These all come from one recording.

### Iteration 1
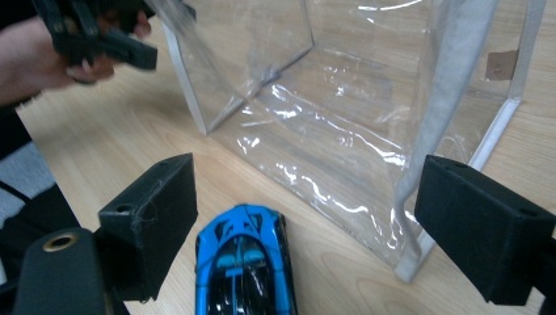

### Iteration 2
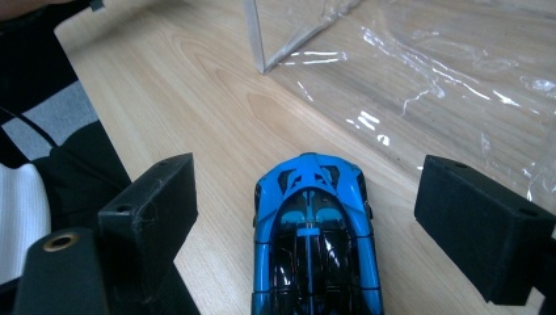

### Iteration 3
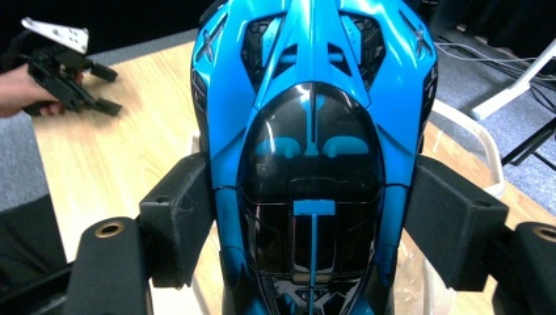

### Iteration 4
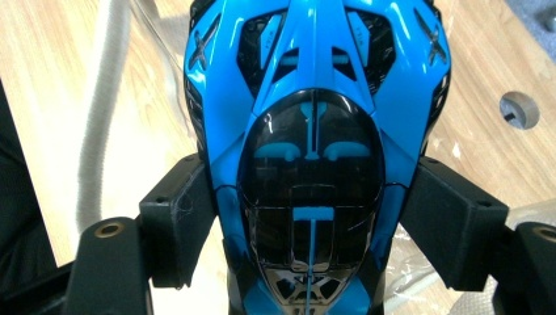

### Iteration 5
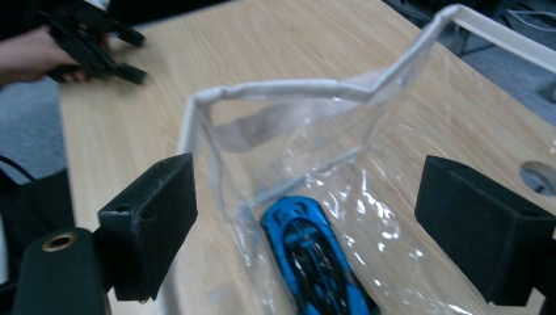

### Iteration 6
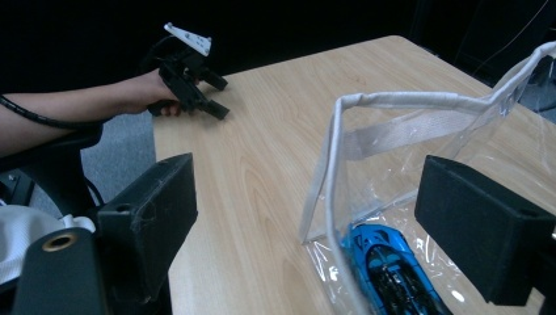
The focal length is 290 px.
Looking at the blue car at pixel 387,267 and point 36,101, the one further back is point 36,101.
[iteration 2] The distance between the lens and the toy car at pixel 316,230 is one hundred forty-one millimetres.
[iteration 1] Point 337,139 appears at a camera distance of two hundred seventy-eight millimetres.
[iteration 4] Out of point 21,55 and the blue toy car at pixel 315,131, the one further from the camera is point 21,55.
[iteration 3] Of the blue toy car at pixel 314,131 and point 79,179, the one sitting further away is point 79,179.
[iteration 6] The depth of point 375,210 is three hundred fifty-six millimetres.
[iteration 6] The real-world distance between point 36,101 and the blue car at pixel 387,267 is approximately five hundred forty-two millimetres.
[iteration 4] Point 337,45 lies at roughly seventy-three millimetres from the camera.
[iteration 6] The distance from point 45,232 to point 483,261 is four hundred fifty-nine millimetres.
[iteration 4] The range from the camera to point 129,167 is two hundred eighty-four millimetres.
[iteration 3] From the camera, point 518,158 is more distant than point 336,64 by one thousand one hundred twenty millimetres.
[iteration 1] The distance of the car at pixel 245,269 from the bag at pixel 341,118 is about one hundred eighty-one millimetres.
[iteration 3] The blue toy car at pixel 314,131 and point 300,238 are thirty-one millimetres apart.
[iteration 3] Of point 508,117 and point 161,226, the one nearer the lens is point 161,226.
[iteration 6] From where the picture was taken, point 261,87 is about five hundred seventy-one millimetres away.
